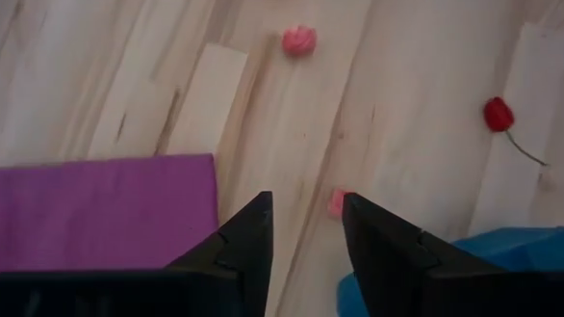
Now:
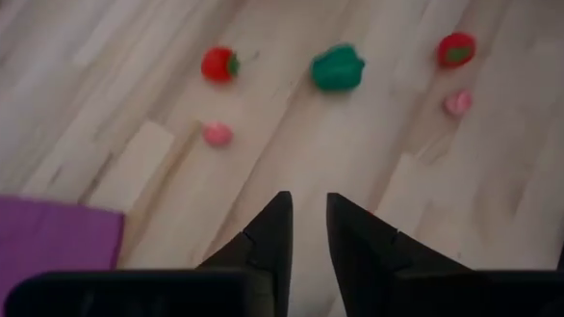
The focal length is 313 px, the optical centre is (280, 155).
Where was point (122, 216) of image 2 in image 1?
[211, 157]
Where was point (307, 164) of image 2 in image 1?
[410, 57]
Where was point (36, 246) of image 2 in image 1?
[123, 208]
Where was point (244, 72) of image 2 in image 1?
out of view
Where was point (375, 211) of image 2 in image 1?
[501, 98]
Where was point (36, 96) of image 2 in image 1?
[70, 41]
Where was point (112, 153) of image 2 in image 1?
[178, 89]
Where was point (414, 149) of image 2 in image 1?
[536, 16]
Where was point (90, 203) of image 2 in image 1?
[169, 151]
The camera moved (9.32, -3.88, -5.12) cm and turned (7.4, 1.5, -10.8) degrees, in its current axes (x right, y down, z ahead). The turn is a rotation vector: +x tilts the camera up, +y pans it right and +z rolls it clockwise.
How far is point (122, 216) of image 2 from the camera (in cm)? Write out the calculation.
Same point in image 1: (211, 157)
Lens distortion: small
Without the rotation = (211, 157) rotated by (-7.4, -1.5, 10.8) degrees = (199, 184)
Parallax in x = 199 - 122 = 77 px
Pixels from centre = 199 - 280 = -81 px
Depth = (focal length * move right - pixels from centre * move ahead) / parallax = (313 * 9.32 - (-81) * (-5.12)) / 77 = (2917.16 - 414.72) / 77 = 2502.44 / 77 = 32.5 cm
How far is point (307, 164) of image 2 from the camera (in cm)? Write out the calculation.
Same point in image 1: (410, 57)
Lens distortion: small
Without the rotation = (410, 57) rotated by (-7.4, -1.5, 10.8) degrees = (409, 125)
Parallax in x = 409 - 307 = 102 px
Pixels from centre = 409 - 280 = 129 px
Depth = (focal length * move right - pixels from centre * move ahead) / parallax = (313 * 9.32 - 129 * (-5.12)) / 102 = (2917.16 - (-660.48)) / 102 = 3577.64 / 102 = 35.1 cm
